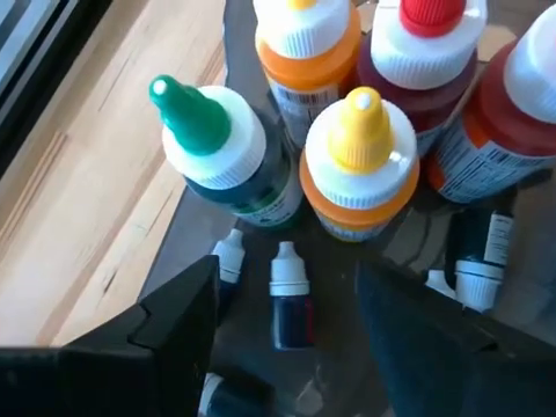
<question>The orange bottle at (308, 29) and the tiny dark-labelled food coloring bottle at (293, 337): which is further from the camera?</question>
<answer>tiny dark-labelled food coloring bottle</answer>
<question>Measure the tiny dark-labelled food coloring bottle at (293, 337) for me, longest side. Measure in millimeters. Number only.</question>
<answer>48</answer>
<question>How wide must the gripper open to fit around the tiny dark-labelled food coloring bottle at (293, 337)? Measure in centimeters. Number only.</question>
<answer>1.7</answer>
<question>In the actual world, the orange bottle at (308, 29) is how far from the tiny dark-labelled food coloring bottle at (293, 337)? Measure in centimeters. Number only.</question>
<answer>12.3</answer>
